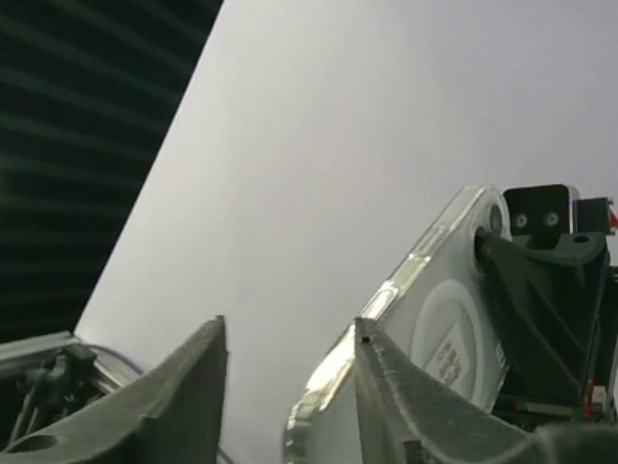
(1) closest to cam between point (570, 367) and point (234, 305)?
Solution: point (570, 367)
(2) Where along the depth axis is point (610, 234), counting from the camera, in inches? A rough figure will do.
Solution: 13 inches
(3) Which one is farther, camera-wise: point (132, 86) or point (553, 292)?
Solution: point (132, 86)
(4) What depth would a depth sensor at the camera report for point (370, 218), in inches? A rough figure will do.
Solution: 30 inches
(5) Please verify whether the lens is less than 15 inches from point (594, 179).
Solution: no
(6) Could you tell me how far apart point (370, 218) and point (570, 367) really are, in inches? A rough figure will do.
Solution: 21 inches
